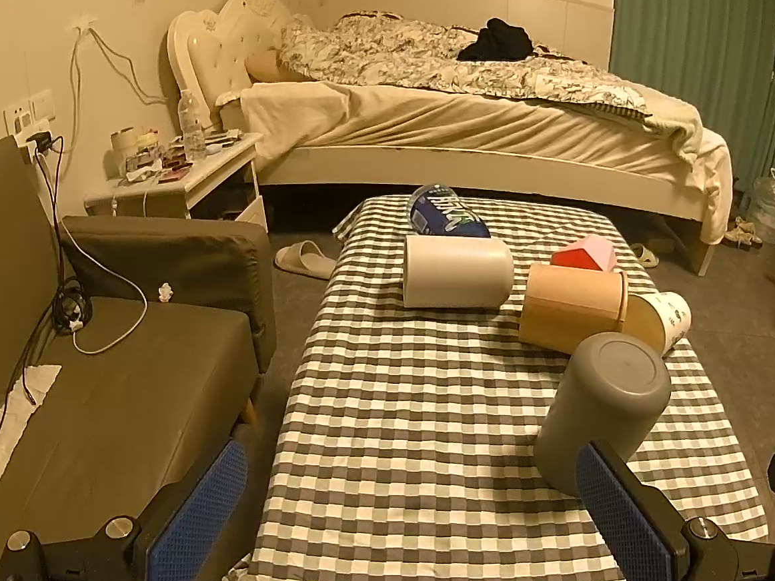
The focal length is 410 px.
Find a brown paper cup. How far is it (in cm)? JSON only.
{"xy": [571, 304], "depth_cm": 32.0}
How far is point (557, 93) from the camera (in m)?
1.137
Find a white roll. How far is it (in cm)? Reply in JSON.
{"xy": [445, 271], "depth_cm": 37.1}
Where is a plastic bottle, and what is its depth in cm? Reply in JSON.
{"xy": [189, 108], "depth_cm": 88.0}
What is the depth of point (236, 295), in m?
0.740
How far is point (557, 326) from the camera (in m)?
0.329
